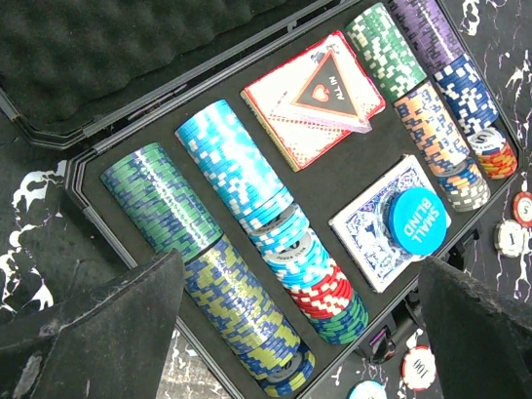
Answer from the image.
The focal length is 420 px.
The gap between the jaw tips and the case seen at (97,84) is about 17.6 centimetres.
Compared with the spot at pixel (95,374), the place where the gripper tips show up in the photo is higher.
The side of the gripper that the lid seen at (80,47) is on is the left.
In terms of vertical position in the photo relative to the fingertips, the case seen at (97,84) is further up.
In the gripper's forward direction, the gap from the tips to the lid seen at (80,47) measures 13.5 centimetres.
